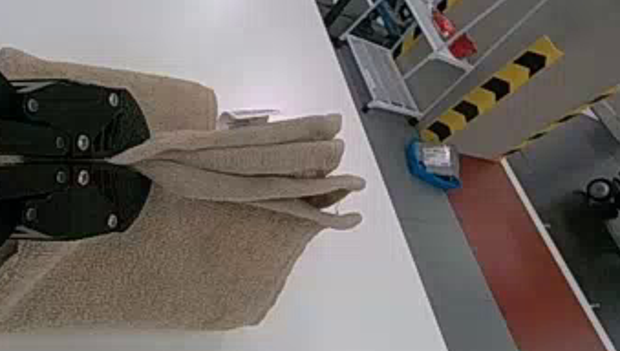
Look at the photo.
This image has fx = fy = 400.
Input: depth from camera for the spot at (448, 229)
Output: 213 centimetres
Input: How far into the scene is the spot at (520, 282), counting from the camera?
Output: 226 centimetres
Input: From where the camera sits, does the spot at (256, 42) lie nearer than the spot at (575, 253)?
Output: yes
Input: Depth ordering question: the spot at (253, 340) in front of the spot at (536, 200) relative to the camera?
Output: yes
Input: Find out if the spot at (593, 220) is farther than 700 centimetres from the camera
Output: no
